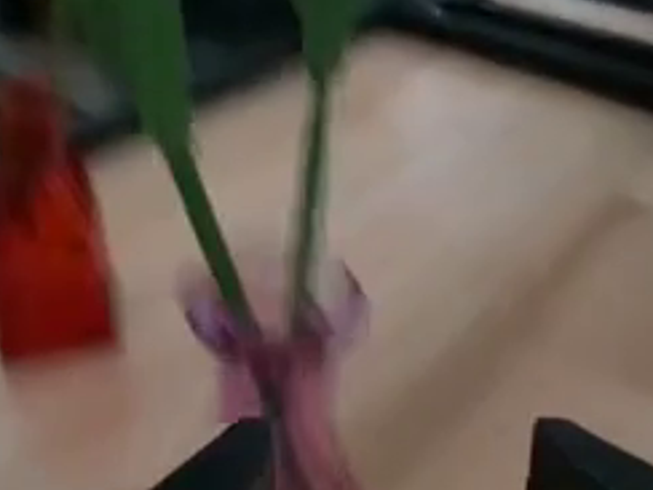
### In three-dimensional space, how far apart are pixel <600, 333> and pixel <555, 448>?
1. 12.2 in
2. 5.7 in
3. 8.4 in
1. 12.2 in

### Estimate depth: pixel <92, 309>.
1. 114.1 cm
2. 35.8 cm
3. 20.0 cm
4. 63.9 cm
2. 35.8 cm

